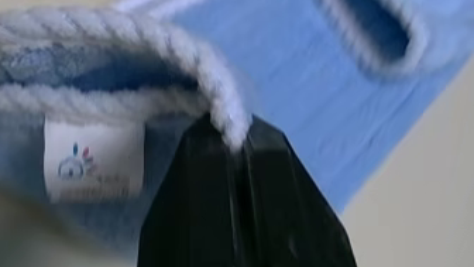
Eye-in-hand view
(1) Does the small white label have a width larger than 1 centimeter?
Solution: yes
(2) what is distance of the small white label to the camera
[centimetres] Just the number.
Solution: 12.6
